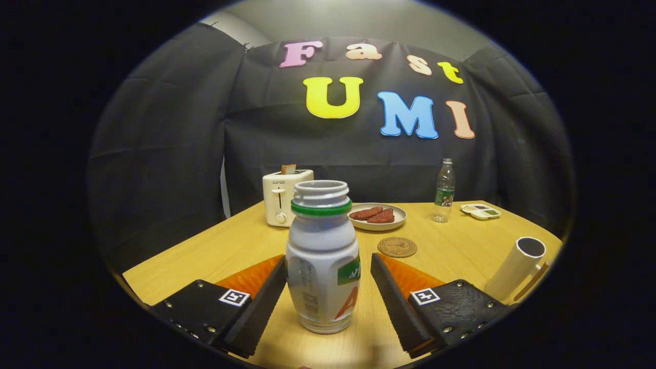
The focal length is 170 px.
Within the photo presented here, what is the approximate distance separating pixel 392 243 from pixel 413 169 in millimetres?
570

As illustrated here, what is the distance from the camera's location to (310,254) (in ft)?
0.34

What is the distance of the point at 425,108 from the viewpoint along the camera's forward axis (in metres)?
0.73

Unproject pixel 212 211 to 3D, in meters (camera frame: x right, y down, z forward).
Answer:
(-0.585, 0.113, 0.659)

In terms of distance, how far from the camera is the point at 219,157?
0.69 m

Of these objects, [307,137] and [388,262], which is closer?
[388,262]

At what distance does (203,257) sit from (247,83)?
0.98 m

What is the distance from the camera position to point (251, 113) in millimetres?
697

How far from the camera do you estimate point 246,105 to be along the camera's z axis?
0.69m

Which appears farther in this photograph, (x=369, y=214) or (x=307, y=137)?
(x=307, y=137)

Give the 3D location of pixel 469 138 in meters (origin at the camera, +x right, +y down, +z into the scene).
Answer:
(0.860, -0.383, 0.740)

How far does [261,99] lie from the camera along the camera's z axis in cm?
68.7

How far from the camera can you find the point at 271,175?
43.4cm

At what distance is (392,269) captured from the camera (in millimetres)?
115

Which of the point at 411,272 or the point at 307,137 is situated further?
the point at 307,137

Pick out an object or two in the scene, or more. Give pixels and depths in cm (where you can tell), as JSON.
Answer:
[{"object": "small sauce dish", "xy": [480, 210]}, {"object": "white toaster", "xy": [283, 197], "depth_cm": 40.1}, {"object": "white cup", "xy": [517, 266]}, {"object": "plate", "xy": [397, 222], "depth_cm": 40.5}, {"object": "light wooden counter", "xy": [215, 251], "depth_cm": 27.3}, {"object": "round coaster", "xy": [397, 247], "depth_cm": 31.7}]

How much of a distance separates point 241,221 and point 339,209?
454 mm

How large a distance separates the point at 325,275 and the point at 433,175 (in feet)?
2.86
